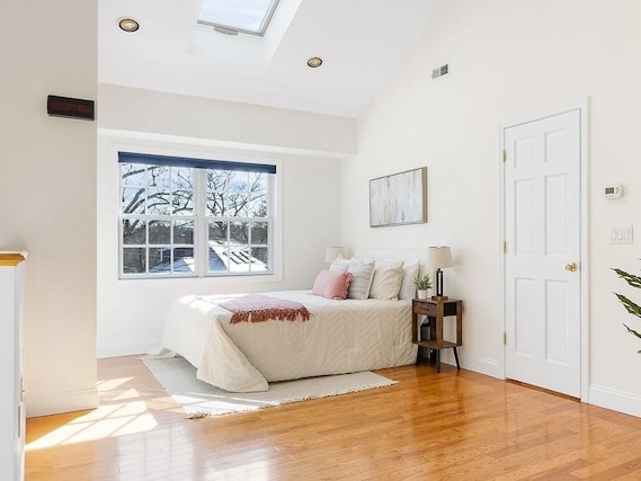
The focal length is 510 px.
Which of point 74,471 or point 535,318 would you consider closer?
point 74,471

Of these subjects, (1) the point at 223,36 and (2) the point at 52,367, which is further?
(1) the point at 223,36

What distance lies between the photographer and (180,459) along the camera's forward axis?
2.60 metres

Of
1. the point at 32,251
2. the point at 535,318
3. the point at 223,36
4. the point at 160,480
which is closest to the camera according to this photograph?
the point at 160,480

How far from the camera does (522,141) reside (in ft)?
13.1

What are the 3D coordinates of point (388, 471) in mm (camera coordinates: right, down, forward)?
(327, 1115, 2454)

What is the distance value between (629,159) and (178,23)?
11.8ft

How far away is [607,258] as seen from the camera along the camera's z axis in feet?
11.1

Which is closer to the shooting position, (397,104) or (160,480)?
(160,480)

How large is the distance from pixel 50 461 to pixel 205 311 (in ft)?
5.47

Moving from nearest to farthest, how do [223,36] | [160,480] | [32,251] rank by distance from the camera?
[160,480] < [32,251] < [223,36]

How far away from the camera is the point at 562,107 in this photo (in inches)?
144

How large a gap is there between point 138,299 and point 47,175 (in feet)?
7.45

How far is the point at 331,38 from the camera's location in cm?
486

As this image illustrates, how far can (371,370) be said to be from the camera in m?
4.43

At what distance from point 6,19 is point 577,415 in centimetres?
442

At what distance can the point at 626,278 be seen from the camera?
2990 mm

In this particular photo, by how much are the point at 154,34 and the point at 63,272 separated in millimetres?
2266

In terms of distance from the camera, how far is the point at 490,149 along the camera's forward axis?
4.28 metres

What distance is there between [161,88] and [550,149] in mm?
3590

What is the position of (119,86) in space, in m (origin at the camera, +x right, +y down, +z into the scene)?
(-1.91, -1.47, 4.86)

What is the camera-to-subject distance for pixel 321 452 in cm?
269

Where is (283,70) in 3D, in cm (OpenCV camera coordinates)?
(-38, -173, 517)
